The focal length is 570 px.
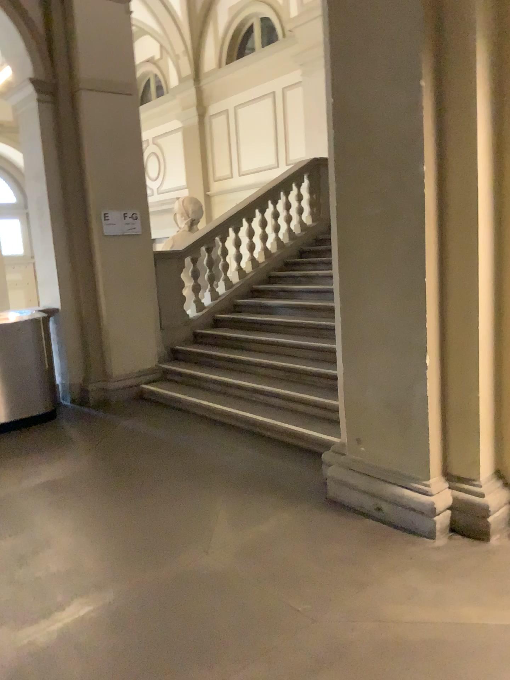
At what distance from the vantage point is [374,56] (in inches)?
108

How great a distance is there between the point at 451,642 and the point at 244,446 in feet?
7.78

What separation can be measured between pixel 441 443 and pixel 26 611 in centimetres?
205

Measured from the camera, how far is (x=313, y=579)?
250cm

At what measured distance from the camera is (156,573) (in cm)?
262

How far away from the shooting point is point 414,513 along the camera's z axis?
2.86m

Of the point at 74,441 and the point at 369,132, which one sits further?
the point at 74,441

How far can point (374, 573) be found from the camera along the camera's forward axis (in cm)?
251

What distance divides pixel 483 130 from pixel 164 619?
2.52 meters

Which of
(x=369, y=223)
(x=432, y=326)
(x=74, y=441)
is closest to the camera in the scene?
(x=432, y=326)

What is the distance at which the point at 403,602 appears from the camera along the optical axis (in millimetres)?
2299

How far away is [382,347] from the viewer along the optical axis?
2.98m

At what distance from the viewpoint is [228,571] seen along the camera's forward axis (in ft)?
8.55

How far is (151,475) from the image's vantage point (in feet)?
12.6

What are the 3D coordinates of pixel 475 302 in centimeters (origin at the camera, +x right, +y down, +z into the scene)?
(105, -17, 271)

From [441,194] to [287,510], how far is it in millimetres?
1862

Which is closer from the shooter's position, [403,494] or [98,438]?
[403,494]

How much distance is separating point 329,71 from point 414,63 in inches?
19.1

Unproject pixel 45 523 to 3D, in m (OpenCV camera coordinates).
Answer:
(-1.20, 1.06, 3.24)

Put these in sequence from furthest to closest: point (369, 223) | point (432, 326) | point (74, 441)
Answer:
1. point (74, 441)
2. point (369, 223)
3. point (432, 326)

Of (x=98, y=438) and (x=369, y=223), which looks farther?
(x=98, y=438)

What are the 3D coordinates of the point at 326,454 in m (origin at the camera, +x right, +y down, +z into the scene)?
(0.42, 0.69, 3.39)

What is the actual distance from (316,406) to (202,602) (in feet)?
7.72
